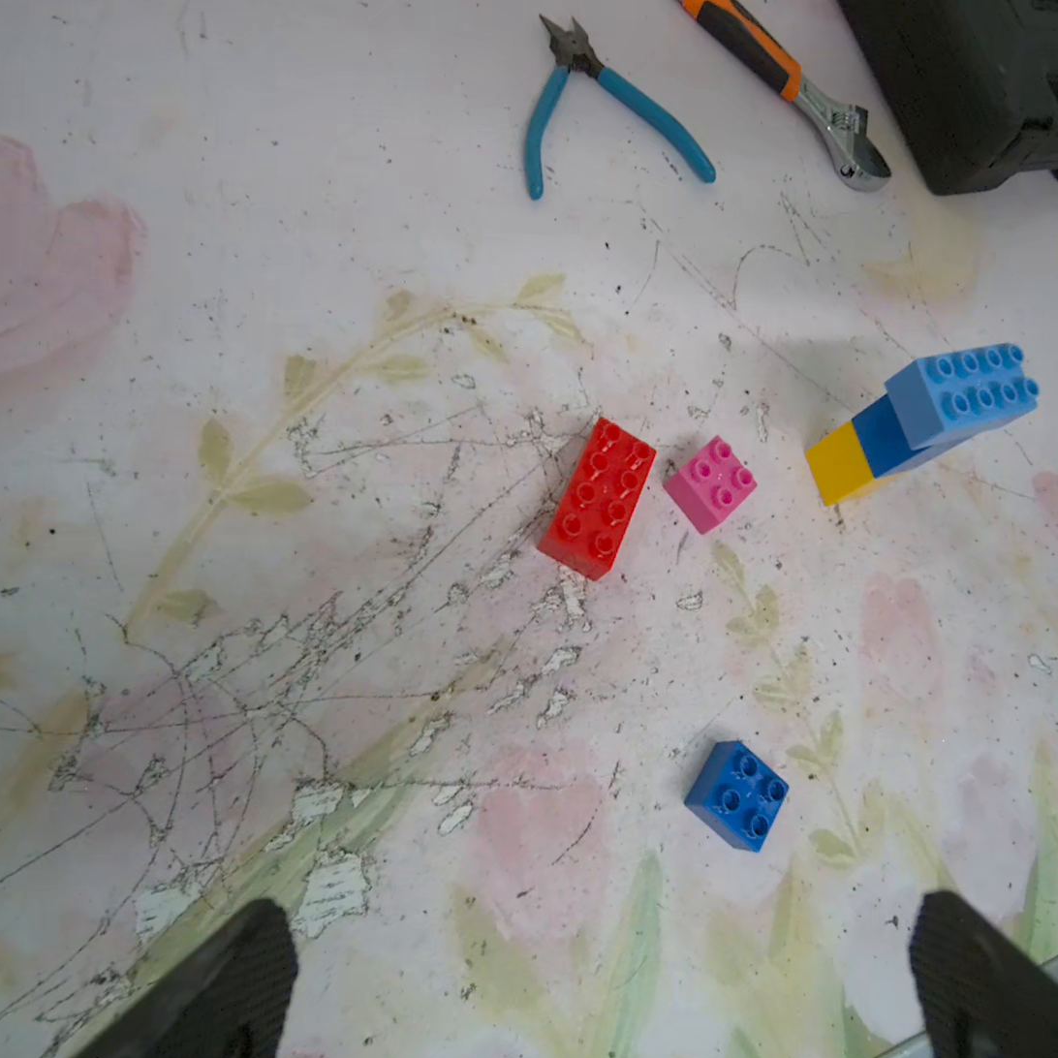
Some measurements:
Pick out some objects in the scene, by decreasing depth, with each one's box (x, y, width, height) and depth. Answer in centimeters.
1. blue-handled pliers: [524, 15, 192, 185], 37.1 cm
2. blue toy block: [852, 395, 117, 84], 31.7 cm
3. pink toy block: [666, 438, 90, 97], 31.6 cm
4. red toy block: [539, 418, 117, 162], 28.7 cm
5. blue toy block: [685, 740, 104, 113], 27.3 cm
6. blue toy block: [886, 344, 154, 107], 27.3 cm

